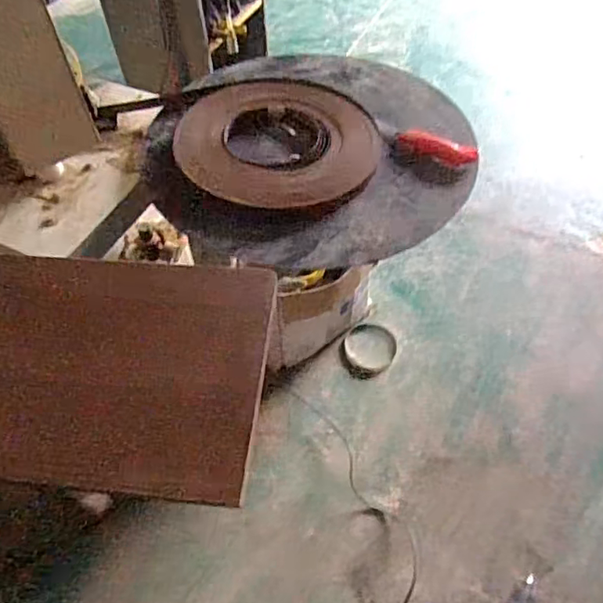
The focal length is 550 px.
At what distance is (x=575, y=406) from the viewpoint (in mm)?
1525

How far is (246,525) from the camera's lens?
137.5 cm

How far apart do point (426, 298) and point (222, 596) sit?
3.579ft

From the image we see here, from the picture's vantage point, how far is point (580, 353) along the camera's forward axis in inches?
69.08

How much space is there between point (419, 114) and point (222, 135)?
369mm

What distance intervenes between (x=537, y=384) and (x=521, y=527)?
1.316 ft

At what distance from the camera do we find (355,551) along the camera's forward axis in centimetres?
132.9

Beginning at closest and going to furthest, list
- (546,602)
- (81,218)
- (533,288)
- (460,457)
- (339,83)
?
(81,218) < (339,83) < (546,602) < (460,457) < (533,288)

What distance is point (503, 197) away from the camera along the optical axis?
2.051m

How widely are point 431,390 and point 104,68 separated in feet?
6.233

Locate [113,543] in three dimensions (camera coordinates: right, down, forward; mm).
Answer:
(-452, 582, 1303)

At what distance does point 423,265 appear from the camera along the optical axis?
192.1 centimetres

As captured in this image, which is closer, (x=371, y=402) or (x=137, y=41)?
(x=137, y=41)

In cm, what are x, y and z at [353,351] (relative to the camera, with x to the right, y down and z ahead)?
(15.8, 15.1, 166.7)

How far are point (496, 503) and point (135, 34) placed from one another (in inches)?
59.28

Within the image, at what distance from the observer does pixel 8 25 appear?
2.014ft

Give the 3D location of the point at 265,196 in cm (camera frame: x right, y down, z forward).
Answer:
(-5.6, -16.4, 85.6)

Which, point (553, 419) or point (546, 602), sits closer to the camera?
point (546, 602)

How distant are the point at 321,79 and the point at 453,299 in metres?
0.998

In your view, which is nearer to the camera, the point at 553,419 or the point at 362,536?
the point at 362,536

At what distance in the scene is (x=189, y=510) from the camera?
1373 millimetres

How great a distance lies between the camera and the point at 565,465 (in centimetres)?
145.6

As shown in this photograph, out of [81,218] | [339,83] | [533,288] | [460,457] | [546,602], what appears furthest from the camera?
[533,288]
